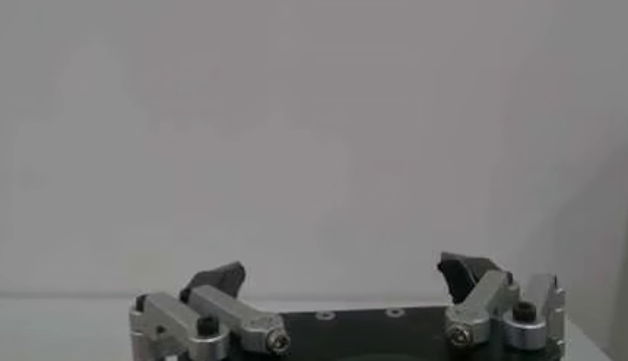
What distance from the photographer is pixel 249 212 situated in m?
0.584

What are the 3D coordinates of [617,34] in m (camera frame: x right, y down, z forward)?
(0.341, -0.164, 0.526)

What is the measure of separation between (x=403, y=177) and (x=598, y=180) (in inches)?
8.99

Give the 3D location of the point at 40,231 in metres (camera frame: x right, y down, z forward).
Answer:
(-0.338, 0.063, 0.597)

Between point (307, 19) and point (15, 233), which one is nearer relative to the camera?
point (307, 19)

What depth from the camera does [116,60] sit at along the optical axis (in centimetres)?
55.0

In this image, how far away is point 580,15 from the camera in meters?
0.523

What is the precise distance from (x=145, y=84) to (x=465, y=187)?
1.292ft

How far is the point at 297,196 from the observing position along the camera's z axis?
57.8 centimetres

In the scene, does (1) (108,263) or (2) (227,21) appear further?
(1) (108,263)

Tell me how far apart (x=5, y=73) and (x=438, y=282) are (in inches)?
22.59

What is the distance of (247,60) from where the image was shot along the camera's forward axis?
545 mm

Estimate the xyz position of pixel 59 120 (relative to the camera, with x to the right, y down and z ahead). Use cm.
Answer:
(-30.2, -7.1, 56.7)

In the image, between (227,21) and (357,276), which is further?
(357,276)

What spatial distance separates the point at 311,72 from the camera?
54.6cm

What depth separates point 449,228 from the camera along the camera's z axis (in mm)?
580

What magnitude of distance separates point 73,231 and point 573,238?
0.608m

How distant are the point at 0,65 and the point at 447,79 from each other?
0.519 metres

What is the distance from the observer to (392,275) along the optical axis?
23.42 inches

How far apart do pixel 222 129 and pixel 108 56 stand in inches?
6.10

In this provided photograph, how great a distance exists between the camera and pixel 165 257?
600 millimetres
